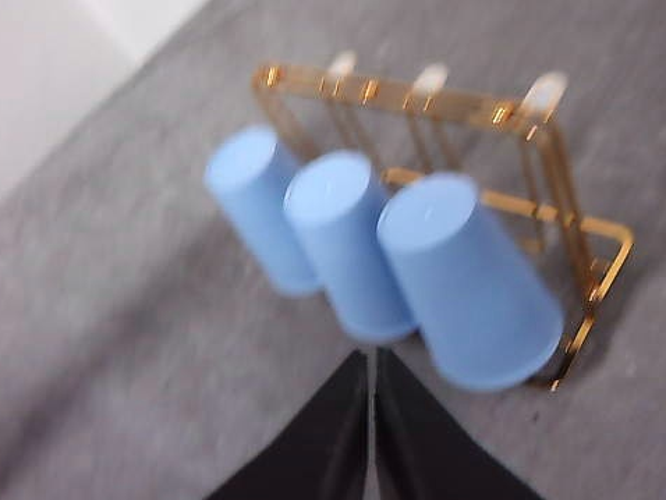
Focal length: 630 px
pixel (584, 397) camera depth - 15 inches
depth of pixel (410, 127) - 23 inches
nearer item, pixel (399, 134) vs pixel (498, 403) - Pixel (498, 403)
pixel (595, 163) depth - 19 inches
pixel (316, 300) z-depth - 21 inches
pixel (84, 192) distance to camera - 31 inches
